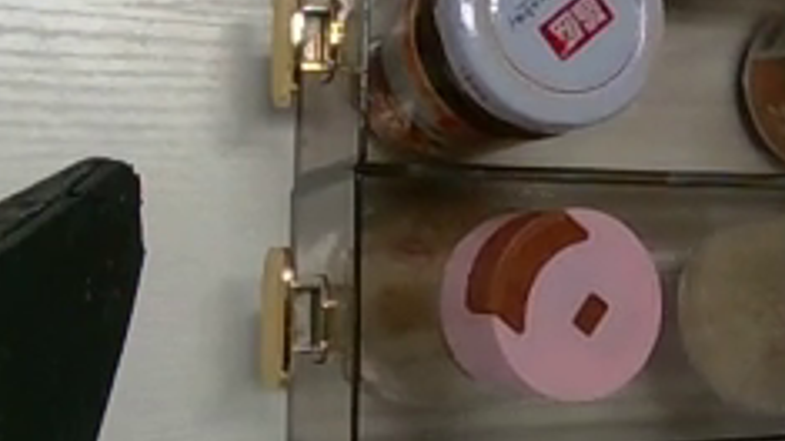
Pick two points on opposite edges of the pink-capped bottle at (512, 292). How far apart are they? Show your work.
Physical size ≈ 4.3 cm
Edges: (512, 212), (512, 392)
Size in pixels = 392 - 212 = 180 px
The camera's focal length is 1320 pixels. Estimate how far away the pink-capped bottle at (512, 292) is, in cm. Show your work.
Depth = focal length · physical size / size in pixels = 1320 · 4.3 / 180 = 31.5 cm
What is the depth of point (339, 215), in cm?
35.6
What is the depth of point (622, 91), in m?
0.348
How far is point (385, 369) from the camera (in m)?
0.381
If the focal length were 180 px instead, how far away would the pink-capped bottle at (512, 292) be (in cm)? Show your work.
Depth = focal length · physical size / size in pixels = 180 · 4.3 / 180 = 4.3 cm
